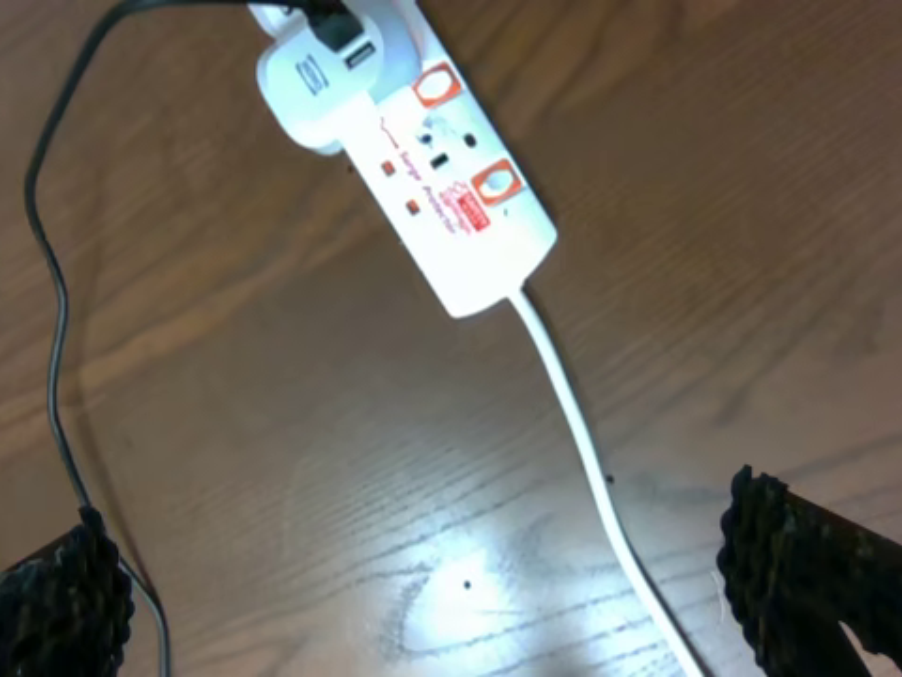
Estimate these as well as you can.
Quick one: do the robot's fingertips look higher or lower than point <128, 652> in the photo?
higher
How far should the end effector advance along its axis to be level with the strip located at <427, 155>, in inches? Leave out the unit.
8.9
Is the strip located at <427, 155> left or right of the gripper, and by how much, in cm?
right: 1.0
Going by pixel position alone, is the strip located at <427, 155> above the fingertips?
yes
